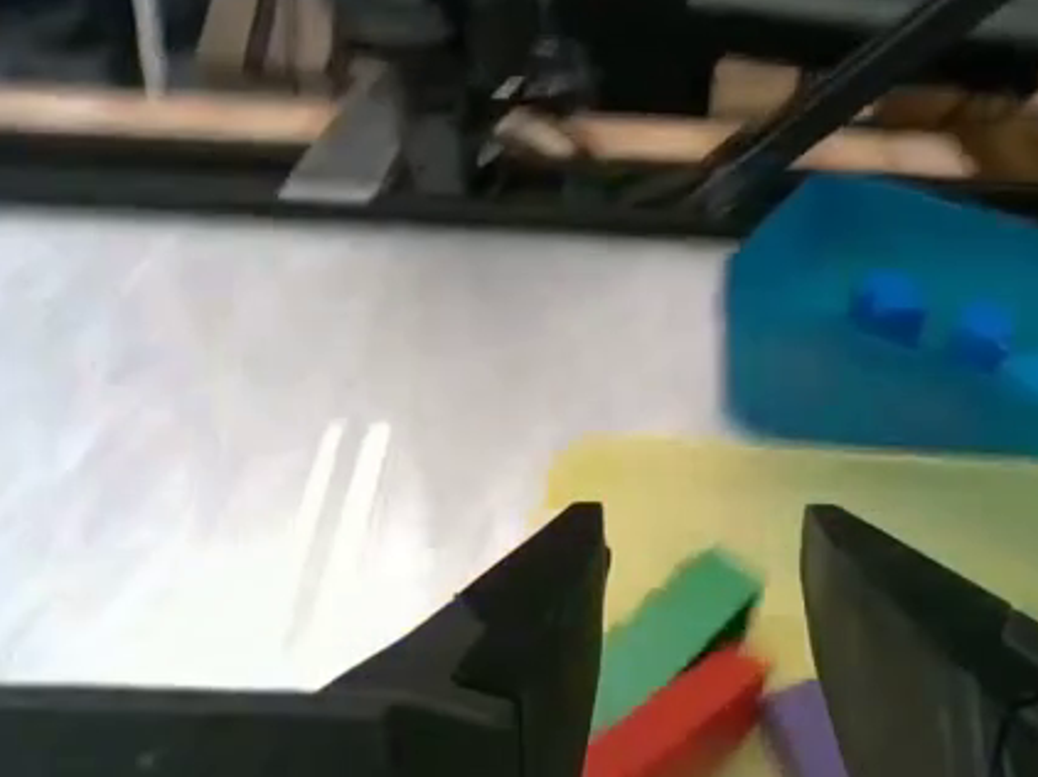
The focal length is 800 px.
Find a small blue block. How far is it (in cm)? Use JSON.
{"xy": [889, 306], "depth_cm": 35.4}
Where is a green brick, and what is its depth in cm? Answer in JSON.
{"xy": [687, 620], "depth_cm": 21.9}
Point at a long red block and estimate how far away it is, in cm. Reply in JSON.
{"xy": [653, 756], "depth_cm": 18.3}
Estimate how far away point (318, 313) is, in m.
0.375
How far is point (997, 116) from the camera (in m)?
0.673
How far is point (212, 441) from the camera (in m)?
0.307
